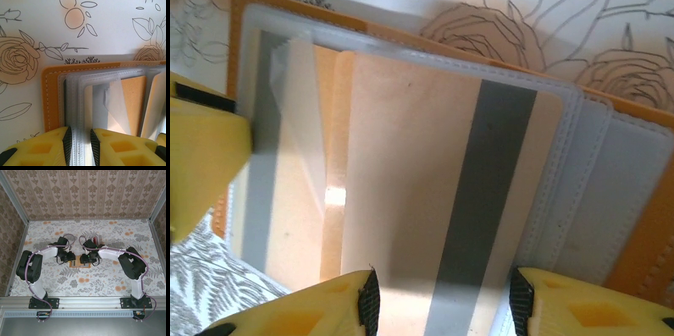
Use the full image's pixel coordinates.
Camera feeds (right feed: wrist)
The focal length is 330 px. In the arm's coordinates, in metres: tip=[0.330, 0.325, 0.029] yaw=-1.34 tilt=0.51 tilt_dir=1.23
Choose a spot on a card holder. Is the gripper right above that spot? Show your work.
Card holder: at (669, 208)
Where the gripper would land: (448, 280)
Error right in the picture ~ 0.052 m
Error up in the picture ~ 0.027 m
Picture right, in the arm's axes = (cos(yaw), sin(yaw)) = (cos(-1.34), sin(-1.34)) = (0.229, -0.973)
Picture up, in the arm's axes = (-sin(yaw), cos(yaw)) = (0.973, 0.229)
Move = error right * picture right + error up * picture up = 0.052 * (0.229, -0.973) + 0.027 * (0.973, 0.229) = (0.038, -0.044) m
New position = tip + move = (0.330, 0.325) + (0.038, -0.044) = (0.368, 0.281) m
Distance to move = sqrt(0.038**2 + (-0.044)**2) = 0.058 m
Lined up (within 0.02 m)? 0.058 >= 0.02, so no
